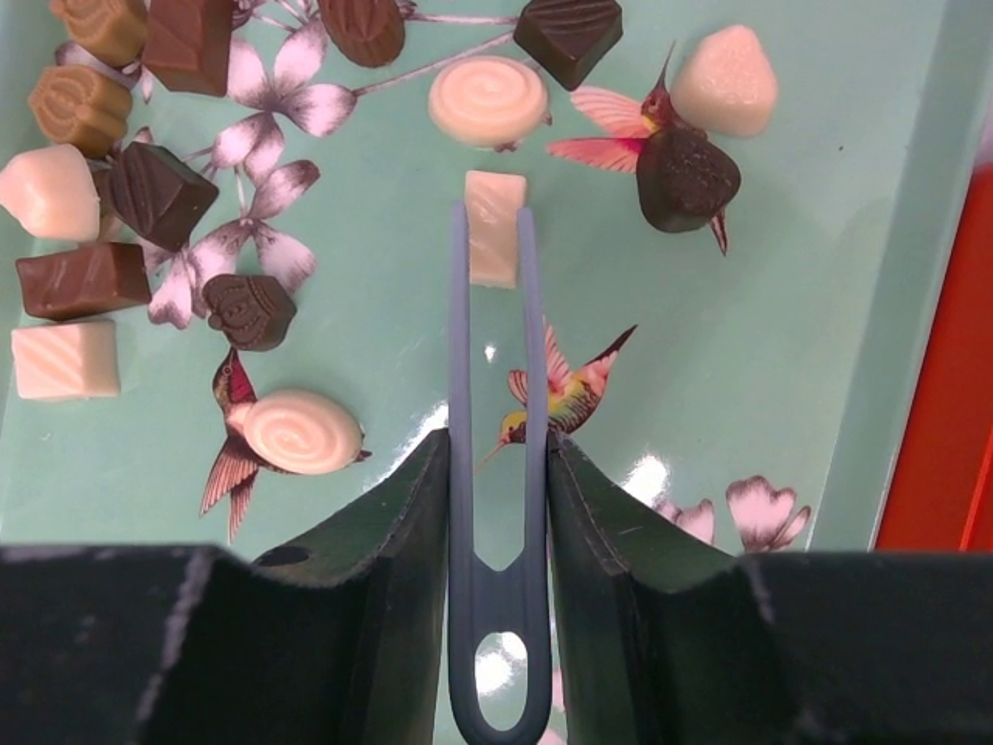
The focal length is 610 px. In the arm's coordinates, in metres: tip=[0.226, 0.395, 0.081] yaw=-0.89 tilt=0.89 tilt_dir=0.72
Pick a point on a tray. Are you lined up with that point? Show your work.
Tray: at (764, 376)
Spot straight below the gripper: (509, 425)
Offset right in the picture: about 0.086 m
Offset up in the picture: about 0.016 m
Picture right, in the arm's axes = (cos(yaw), sin(yaw)) = (cos(-0.89), sin(-0.89)) = (0.629, -0.777)
Picture up, in the arm's axes = (-sin(yaw), cos(yaw)) = (0.777, 0.629)
Move = offset right * picture right + offset up * picture up = 0.086 * (0.629, -0.777) + 0.016 * (0.777, 0.629) = (0.067, -0.057) m
Target = tip + move = (0.226, 0.395) + (0.067, -0.057) = (0.293, 0.338) m
Length of the move = sqrt(0.067^2 + (-0.057)^2) = 0.088 m
Lined up (within 0.02 m)? 0.088 >= 0.02, so no
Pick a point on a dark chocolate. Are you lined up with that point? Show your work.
Dark chocolate: at (160, 197)
Spot straight below the gripper: (509, 425)
Offset right in the picture: about -0.108 m
Offset up in the picture: about 0.073 m
Picture right, in the arm's axes = (cos(yaw), sin(yaw)) = (cos(-0.89), sin(-0.89)) = (0.629, -0.777)
Picture up, in the arm's axes = (-sin(yaw), cos(yaw)) = (0.777, 0.629)
Move = offset right * picture right + offset up * picture up = -0.108 * (0.629, -0.777) + 0.073 * (0.777, 0.629) = (-0.011, 0.130) m
Target = tip + move = (0.226, 0.395) + (-0.011, 0.130) = (0.215, 0.525) m
Length of the move = sqrt((-0.011)^2 + 0.130^2) = 0.130 m
Lined up (within 0.02 m)? 0.130 >= 0.02, so no
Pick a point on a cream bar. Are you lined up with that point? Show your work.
Cream bar: at (67, 360)
Spot straight below the gripper: (509, 425)
Offset right in the picture: about -0.141 m
Offset up in the picture: about 0.023 m
Picture right, in the arm's axes = (cos(yaw), sin(yaw)) = (cos(-0.89), sin(-0.89)) = (0.629, -0.777)
Picture up, in the arm's axes = (-sin(yaw), cos(yaw)) = (0.777, 0.629)
Move = offset right * picture right + offset up * picture up = -0.141 * (0.629, -0.777) + 0.023 * (0.777, 0.629) = (-0.071, 0.124) m
Target = tip + move = (0.226, 0.395) + (-0.071, 0.124) = (0.155, 0.519) m
Length of the move = sqrt((-0.071)^2 + 0.124^2) = 0.143 m
Lined up (within 0.02 m)? 0.143 >= 0.02, so no
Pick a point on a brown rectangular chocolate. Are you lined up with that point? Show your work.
Brown rectangular chocolate: at (98, 278)
Spot straight below the gripper: (509, 425)
Offset right in the picture: about -0.129 m
Offset up in the picture: about 0.049 m
Picture right, in the arm's axes = (cos(yaw), sin(yaw)) = (cos(-0.89), sin(-0.89)) = (0.629, -0.777)
Picture up, in the arm's axes = (-sin(yaw), cos(yaw)) = (0.777, 0.629)
Move = offset right * picture right + offset up * picture up = -0.129 * (0.629, -0.777) + 0.049 * (0.777, 0.629) = (-0.043, 0.131) m
Target = tip + move = (0.226, 0.395) + (-0.043, 0.131) = (0.183, 0.526) m
Length of the move = sqrt((-0.043)^2 + 0.131^2) = 0.138 m
Lined up (within 0.02 m)? 0.138 >= 0.02, so no
